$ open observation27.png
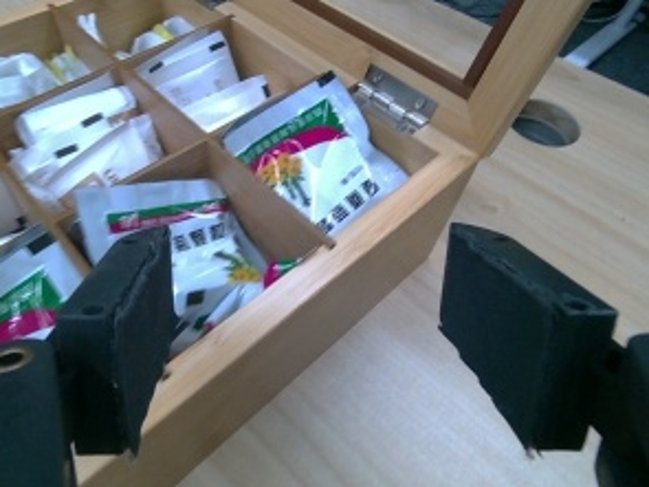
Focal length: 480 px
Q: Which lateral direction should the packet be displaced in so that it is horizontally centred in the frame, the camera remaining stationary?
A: Right
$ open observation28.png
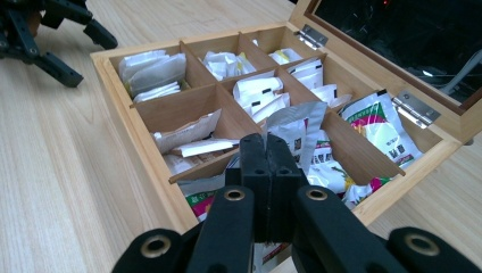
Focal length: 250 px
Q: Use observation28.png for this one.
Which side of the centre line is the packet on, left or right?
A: Right
